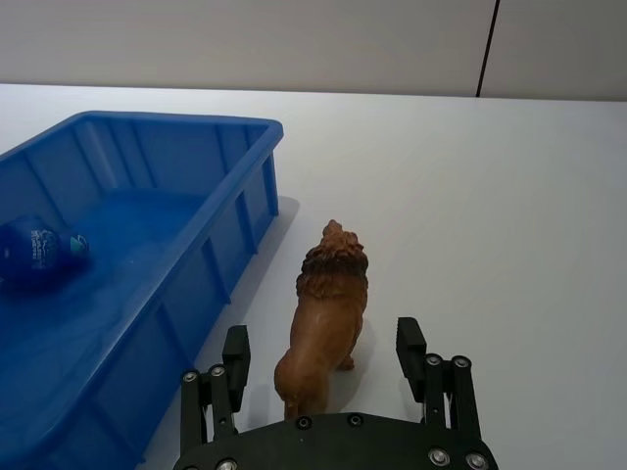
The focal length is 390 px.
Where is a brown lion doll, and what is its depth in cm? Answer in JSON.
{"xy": [328, 313], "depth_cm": 16.8}
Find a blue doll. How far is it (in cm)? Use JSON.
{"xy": [34, 253], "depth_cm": 23.3}
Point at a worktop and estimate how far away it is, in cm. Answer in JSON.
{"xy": [470, 176], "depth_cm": 34.3}
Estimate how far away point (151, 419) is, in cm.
17.5
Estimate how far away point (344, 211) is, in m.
0.31
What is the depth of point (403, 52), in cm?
47.9
